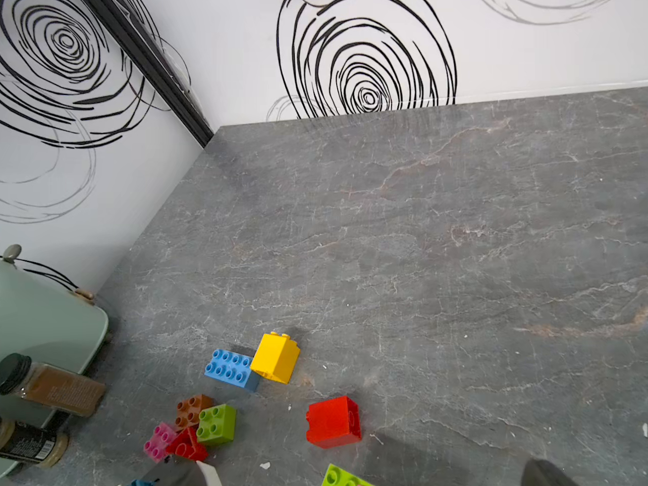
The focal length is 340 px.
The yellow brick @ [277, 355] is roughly 0.042 meters across.
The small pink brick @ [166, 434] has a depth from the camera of 0.366 meters.
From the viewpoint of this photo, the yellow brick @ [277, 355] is 0.356 meters away.
